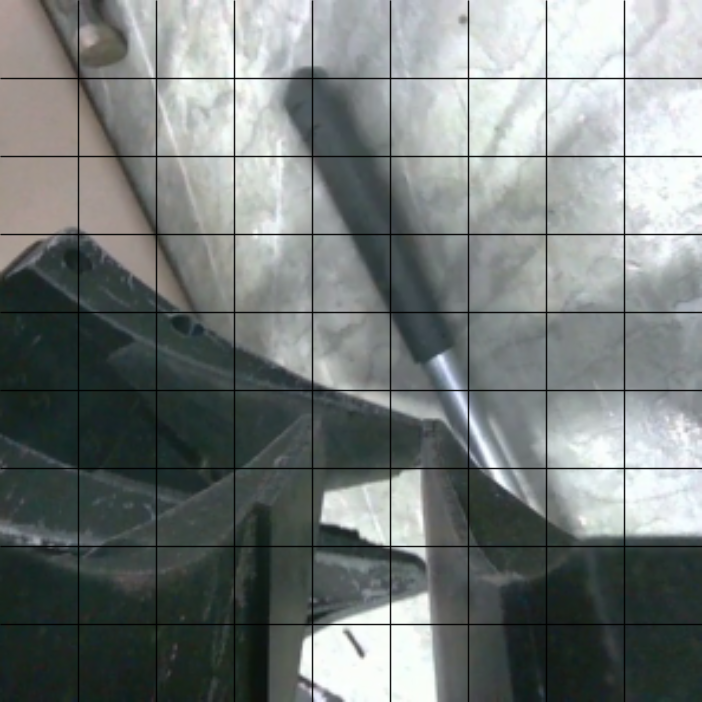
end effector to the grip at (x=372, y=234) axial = 5.2 centimeters
